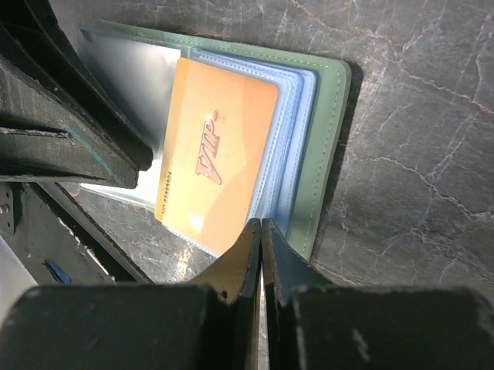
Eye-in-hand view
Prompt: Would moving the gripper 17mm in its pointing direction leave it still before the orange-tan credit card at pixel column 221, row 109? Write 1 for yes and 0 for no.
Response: 1

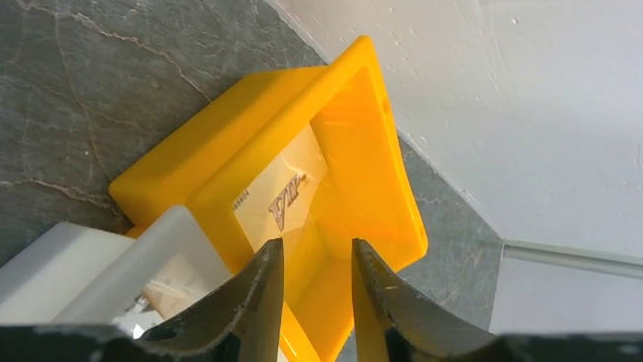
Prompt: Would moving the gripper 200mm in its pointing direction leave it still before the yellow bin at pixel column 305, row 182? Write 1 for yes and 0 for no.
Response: 0

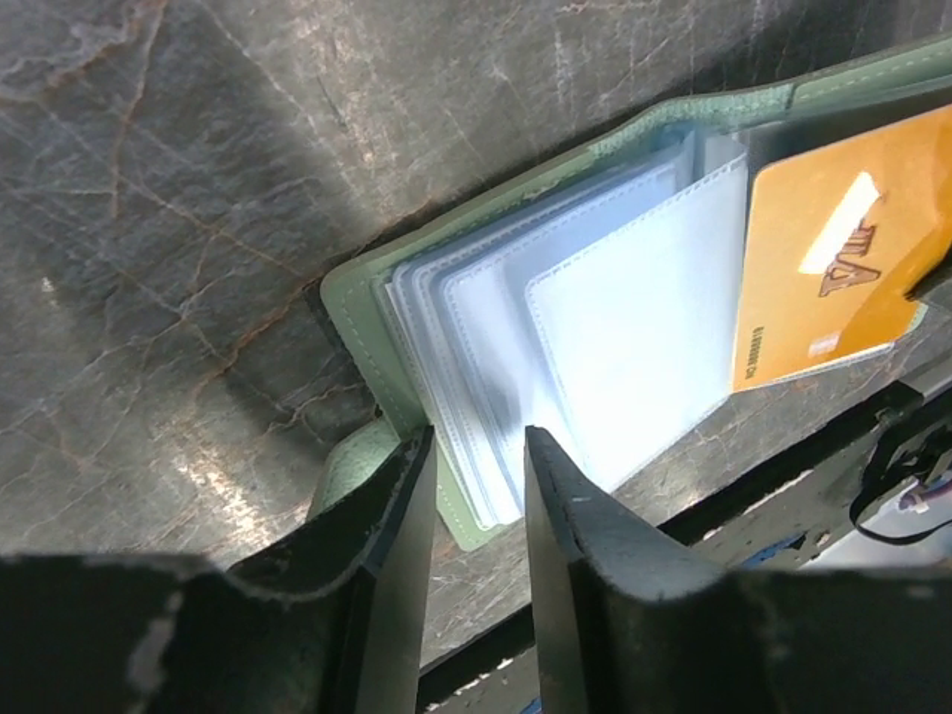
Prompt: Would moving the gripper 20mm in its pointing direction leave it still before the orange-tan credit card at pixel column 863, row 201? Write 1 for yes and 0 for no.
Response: 1

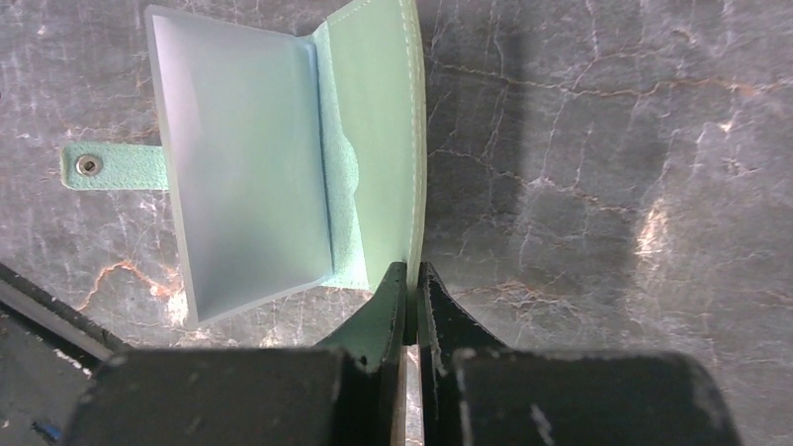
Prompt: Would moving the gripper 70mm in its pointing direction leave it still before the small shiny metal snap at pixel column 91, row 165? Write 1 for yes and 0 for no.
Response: 0

